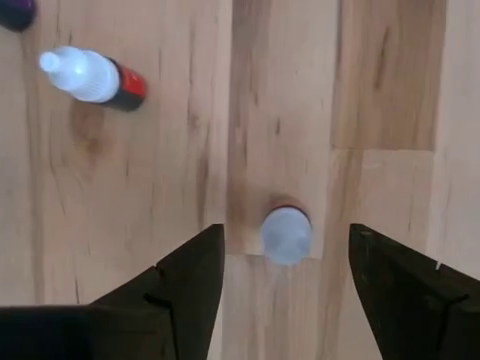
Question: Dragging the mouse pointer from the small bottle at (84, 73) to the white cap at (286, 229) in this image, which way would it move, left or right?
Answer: right

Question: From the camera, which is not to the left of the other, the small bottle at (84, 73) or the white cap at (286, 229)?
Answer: the white cap

